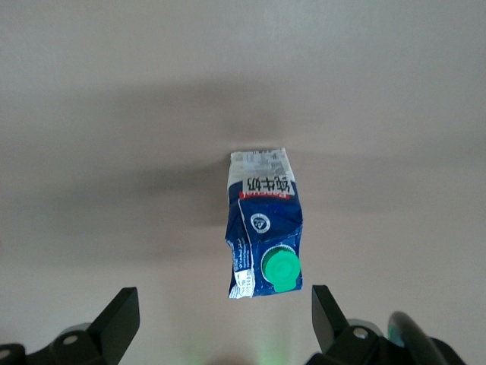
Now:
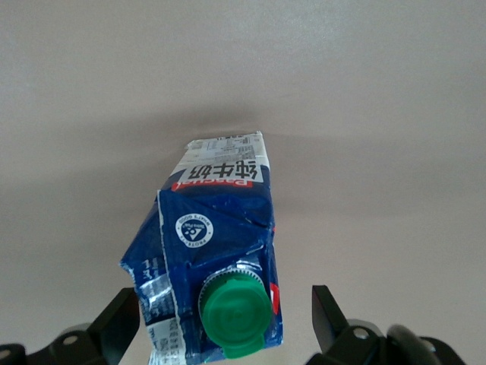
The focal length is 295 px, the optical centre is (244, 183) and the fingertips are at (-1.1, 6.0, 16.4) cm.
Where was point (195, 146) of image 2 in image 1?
[237, 158]
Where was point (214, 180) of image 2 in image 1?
[266, 193]
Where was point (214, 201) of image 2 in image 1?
[269, 207]
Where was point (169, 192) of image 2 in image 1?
[244, 201]
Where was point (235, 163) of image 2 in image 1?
[274, 179]
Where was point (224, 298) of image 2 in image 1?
[276, 260]
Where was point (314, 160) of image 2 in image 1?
[323, 170]
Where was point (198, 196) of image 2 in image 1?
[259, 203]
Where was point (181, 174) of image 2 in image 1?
[241, 185]
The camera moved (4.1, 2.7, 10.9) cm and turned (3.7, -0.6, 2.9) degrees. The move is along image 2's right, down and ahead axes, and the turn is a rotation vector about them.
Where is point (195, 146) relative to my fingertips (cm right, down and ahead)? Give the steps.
Match in image 1: (237, 158)
Lens distortion: small
With the camera's turn undone = (237, 158) rotated by (-3.7, 0.6, -2.9) degrees = (239, 177)
Parallax in x = 239 - 195 = 44 px
Pixels from centre = 239 - 244 = -5 px
Depth = (focal length * move right - pixels from centre * move ahead) / parallax = (295 * 4.1 - (-5) * 10.9) / 44 = (1209.5 - (-54.5)) / 44 = 1264 / 44 = 28.7 cm
Right of the camera = (x - centre x) * depth / focal length = (195 - 244) * 28.7 / 295 = -4.8 cm
Down from the camera = (y - centre y) * depth / focal length = (146 - 183) * 28.7 / 295 = -3.6 cm
Offset = (right, down, depth) - fingertips = (-4.8, -3.6, 28.7) - (-1.1, 6.0, 16.4) = (-3.7, -9.6, 12.3) cm
Would the fingertips close on that exact spot? no
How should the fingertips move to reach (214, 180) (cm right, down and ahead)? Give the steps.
Match in image 1: (266, 193)
Lens distortion: small
With the camera's turn undone = (266, 193) rotated by (-3.7, 0.6, -2.9) degrees = (270, 211)
Parallax in x = 270 - 214 = 56 px
Pixels from centre = 270 - 244 = 26 px
Depth = (focal length * move right - pixels from centre * move ahead) / parallax = (295 * 4.1 - 26 * 10.9) / 56 = (1209.5 - 283.4) / 56 = 926.1 / 56 = 16.5 cm
Right of the camera = (x - centre x) * depth / focal length = (214 - 244) * 16.5 / 295 = -1.7 cm
Down from the camera = (y - centre y) * depth / focal length = (180 - 183) * 16.5 / 295 = -0.2 cm
Offset = (right, down, depth) - fingertips = (-1.7, -0.2, 16.5) - (-1.1, 6.0, 16.4) = (-0.6, -6.2, 0.1) cm
Would the fingertips close on that exact spot? no
